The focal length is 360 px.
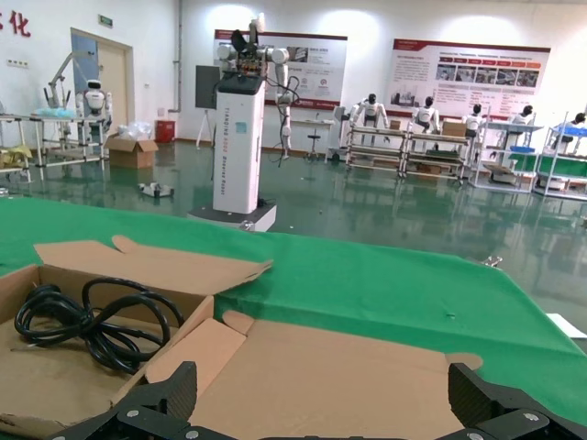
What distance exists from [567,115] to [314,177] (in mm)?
4031

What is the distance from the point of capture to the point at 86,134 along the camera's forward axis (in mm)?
5028

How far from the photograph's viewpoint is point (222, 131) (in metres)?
2.56

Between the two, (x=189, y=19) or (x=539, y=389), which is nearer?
(x=539, y=389)

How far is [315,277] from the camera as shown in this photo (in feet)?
2.04

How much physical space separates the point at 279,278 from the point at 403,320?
20.8cm

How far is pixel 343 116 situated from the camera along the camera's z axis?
6366 mm

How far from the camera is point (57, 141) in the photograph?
4857 mm

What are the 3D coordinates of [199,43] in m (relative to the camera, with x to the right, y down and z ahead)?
(-1.792, -3.337, 6.662)

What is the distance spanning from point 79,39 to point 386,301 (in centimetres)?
644.8

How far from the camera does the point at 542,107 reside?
590.4 centimetres

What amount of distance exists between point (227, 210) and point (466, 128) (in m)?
4.68

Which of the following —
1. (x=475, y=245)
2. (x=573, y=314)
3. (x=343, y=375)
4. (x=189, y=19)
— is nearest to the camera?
(x=343, y=375)

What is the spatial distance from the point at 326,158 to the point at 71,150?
13.396 ft

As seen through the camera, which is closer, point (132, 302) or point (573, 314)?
point (132, 302)

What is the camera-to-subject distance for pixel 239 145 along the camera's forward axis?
2.57 meters

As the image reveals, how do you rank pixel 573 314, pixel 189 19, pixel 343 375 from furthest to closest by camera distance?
1. pixel 189 19
2. pixel 573 314
3. pixel 343 375

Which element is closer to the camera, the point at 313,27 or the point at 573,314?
the point at 573,314

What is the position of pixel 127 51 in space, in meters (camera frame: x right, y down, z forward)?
(-2.848, -2.882, 6.015)

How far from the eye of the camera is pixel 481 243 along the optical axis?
10.858ft

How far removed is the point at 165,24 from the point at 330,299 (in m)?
7.43

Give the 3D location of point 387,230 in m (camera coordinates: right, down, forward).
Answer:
(0.894, 0.082, 3.498)

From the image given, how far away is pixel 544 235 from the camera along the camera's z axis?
12.141 feet
